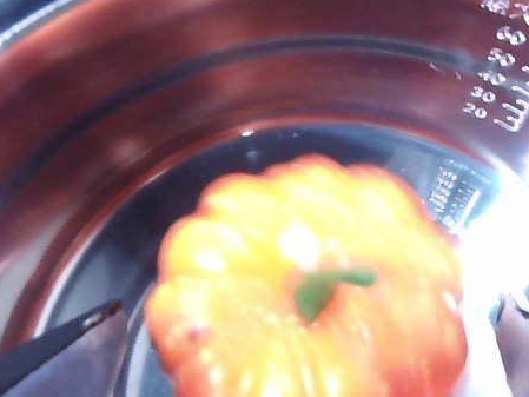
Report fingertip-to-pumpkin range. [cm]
2

